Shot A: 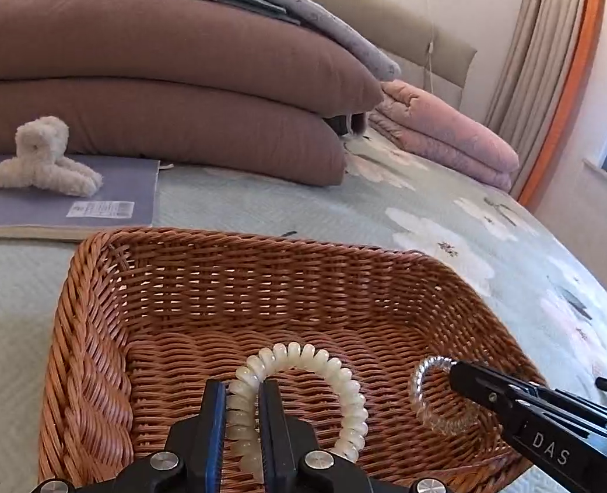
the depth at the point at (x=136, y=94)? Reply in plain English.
From the lens, the point at (x=136, y=94) is about 14.9 inches away.
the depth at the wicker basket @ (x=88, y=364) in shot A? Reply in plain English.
The distance from the camera to the wicker basket @ (x=88, y=364) in shot A is 4.6 inches.
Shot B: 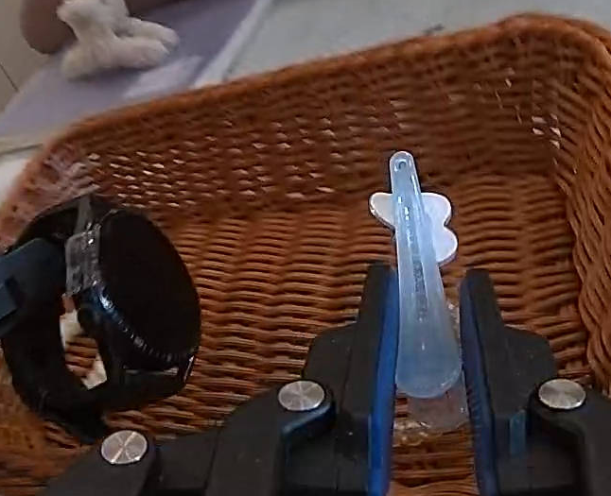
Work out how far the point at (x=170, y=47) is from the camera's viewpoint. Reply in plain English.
The point at (x=170, y=47) sits 17.0 inches from the camera.
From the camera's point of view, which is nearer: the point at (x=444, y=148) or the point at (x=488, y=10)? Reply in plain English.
Comparing the point at (x=444, y=148) with the point at (x=488, y=10), the nearer to the camera is the point at (x=444, y=148).
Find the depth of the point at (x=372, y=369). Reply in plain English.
From the viewpoint of this photo, the point at (x=372, y=369) is 3.6 inches away.
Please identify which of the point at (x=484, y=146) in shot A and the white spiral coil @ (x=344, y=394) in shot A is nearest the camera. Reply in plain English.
Between the point at (x=484, y=146) in shot A and the white spiral coil @ (x=344, y=394) in shot A, the one more in the foreground is the white spiral coil @ (x=344, y=394) in shot A.
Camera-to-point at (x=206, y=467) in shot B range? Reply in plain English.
Measured from the camera, the point at (x=206, y=467) in shot B is 3.0 inches away.
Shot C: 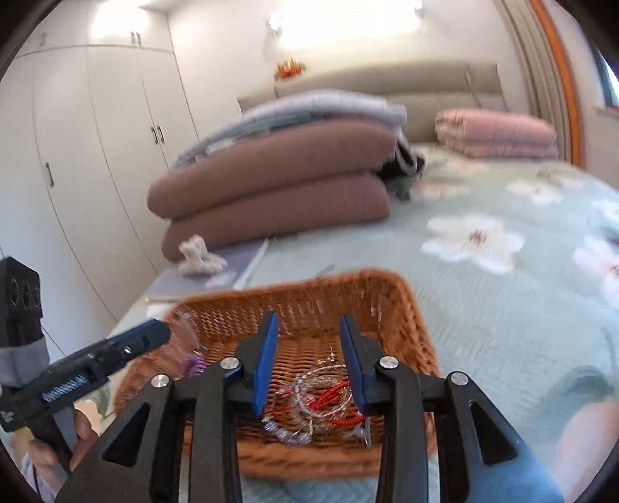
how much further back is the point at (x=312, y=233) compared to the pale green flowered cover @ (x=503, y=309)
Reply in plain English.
How much farther the point at (x=312, y=233) is than the pale green flowered cover @ (x=503, y=309) from the camera: 12.4 inches.
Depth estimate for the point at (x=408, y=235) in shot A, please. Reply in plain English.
The point at (x=408, y=235) in shot A has a depth from the camera of 19.8 inches.
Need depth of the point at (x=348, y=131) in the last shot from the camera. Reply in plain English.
The picture puts the point at (x=348, y=131) in the last shot at a depth of 17.1 inches.
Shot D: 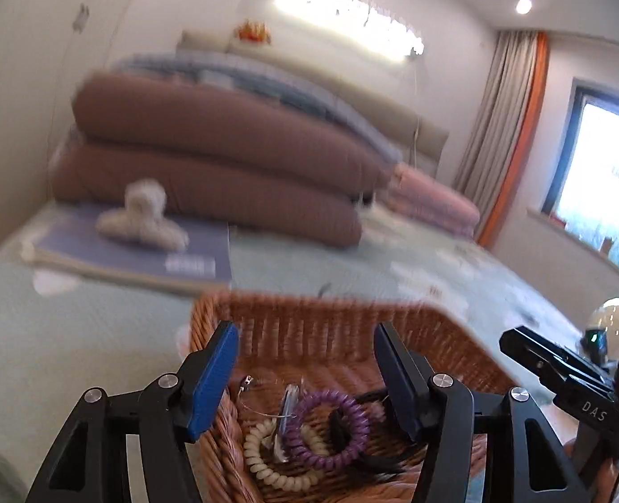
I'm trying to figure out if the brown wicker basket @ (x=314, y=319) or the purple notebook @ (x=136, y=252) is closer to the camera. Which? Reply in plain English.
Comparing the brown wicker basket @ (x=314, y=319) with the purple notebook @ (x=136, y=252), the nearer to the camera is the brown wicker basket.
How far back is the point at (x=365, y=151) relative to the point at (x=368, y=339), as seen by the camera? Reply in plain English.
The point at (x=365, y=151) is farther from the camera than the point at (x=368, y=339) by 10.5 inches.
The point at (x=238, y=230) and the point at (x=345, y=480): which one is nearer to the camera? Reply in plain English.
Out of the point at (x=238, y=230) and the point at (x=345, y=480), closest to the camera is the point at (x=345, y=480).
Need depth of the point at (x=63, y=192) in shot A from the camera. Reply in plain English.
The point at (x=63, y=192) in shot A is at a depth of 11.3 inches.
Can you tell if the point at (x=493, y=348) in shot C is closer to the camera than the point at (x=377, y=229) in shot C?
Yes
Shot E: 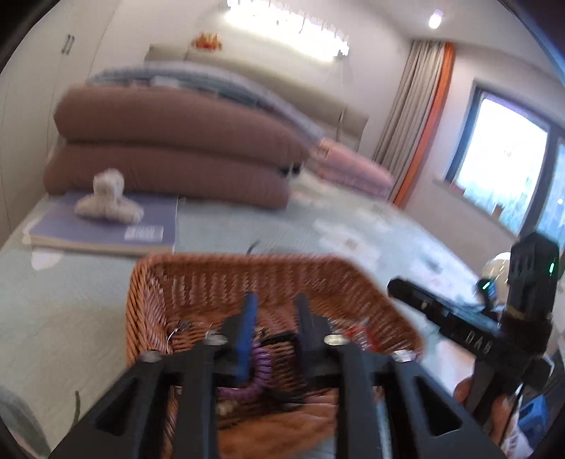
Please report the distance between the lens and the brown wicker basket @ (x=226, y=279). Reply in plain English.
The range from the camera to the brown wicker basket @ (x=226, y=279) is 8.9 inches.
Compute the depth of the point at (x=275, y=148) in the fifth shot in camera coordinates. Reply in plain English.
The point at (x=275, y=148) in the fifth shot has a depth from the camera of 18.8 inches.
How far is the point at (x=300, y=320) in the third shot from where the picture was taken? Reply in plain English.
The point at (x=300, y=320) in the third shot lies at roughly 10.0 inches from the camera.
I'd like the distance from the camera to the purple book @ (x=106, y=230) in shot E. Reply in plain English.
The scene depth at the purple book @ (x=106, y=230) in shot E is 10.0 inches.
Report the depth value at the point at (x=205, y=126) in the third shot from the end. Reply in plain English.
The point at (x=205, y=126) in the third shot from the end sits 63.3 inches from the camera.
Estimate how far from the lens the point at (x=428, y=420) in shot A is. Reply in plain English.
The estimated depth of the point at (x=428, y=420) in shot A from the camera is 7.5 inches.
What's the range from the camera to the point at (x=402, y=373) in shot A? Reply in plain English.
Relative to the camera, the point at (x=402, y=373) in shot A sits at a depth of 9.6 inches.
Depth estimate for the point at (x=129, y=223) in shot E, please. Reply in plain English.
Along the camera's viewing axis, the point at (x=129, y=223) in shot E is 11.2 inches out.
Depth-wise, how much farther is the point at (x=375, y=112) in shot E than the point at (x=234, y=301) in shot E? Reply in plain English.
The camera's distance to the point at (x=375, y=112) in shot E is greater than its distance to the point at (x=234, y=301) in shot E by 61.7 inches.
